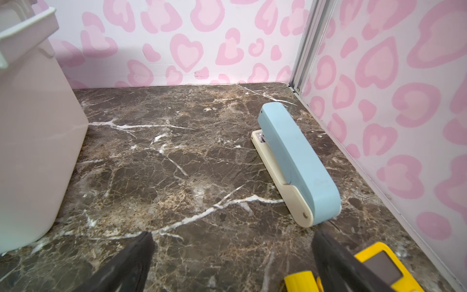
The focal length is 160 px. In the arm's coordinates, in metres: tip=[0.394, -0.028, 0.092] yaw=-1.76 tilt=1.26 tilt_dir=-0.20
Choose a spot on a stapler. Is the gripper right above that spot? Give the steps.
Stapler: at (296, 162)
Going straight down, the gripper lands at: (226, 273)
Gap right in the image ≈ 0.073 m
Gap up in the image ≈ 0.082 m
Image right, in the arm's axes = (cos(yaw), sin(yaw)) = (cos(-1.76), sin(-1.76)) = (-0.188, -0.982)
Image up, in the arm's axes = (-sin(yaw), cos(yaw)) = (0.982, -0.188)
Move = gap right × image right + gap up × image up = 0.073 × (-0.188, -0.982) + 0.082 × (0.982, -0.188) = (0.067, -0.087) m
New position = tip + move = (0.394, -0.028) + (0.067, -0.087) = (0.461, -0.115) m
Length of the move = √(0.067² + (-0.087)²) = 0.110 m
Lined up (within 0.02 m)? 0.110 ≥ 0.02, so no
